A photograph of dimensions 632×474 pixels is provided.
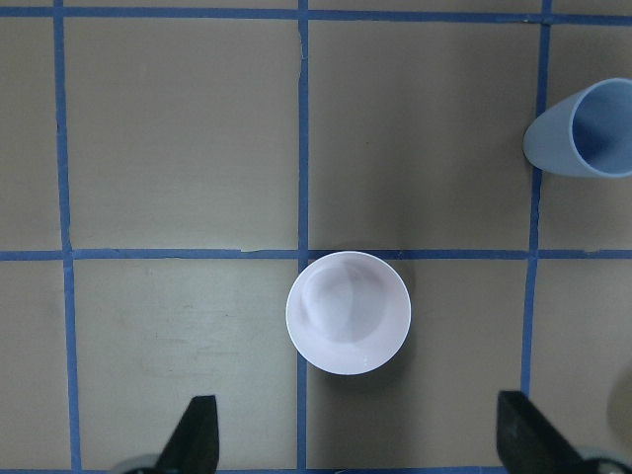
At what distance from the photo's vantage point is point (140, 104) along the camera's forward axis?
0.454 m

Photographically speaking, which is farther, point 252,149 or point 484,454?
point 484,454

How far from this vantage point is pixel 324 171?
1.525 ft

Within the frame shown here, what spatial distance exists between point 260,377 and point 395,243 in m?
0.200

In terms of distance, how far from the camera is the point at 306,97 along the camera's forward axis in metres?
0.458

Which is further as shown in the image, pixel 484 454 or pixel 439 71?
pixel 484 454

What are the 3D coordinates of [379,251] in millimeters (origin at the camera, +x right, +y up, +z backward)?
(63, -13, -474)

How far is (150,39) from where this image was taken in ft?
1.471

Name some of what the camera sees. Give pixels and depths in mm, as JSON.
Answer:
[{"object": "pale pink bowl", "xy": [347, 312], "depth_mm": 475}]

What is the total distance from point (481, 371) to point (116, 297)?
391mm

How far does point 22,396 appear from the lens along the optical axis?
0.477m

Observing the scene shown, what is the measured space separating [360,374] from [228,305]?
15.7 centimetres

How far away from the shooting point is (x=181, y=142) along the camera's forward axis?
45.8 cm

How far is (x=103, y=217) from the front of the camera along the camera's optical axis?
1.520ft

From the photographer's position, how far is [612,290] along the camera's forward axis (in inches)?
19.08

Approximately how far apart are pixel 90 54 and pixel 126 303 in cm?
25.0

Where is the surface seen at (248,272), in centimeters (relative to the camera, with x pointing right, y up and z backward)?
(-7.2, -3.4, -47.2)
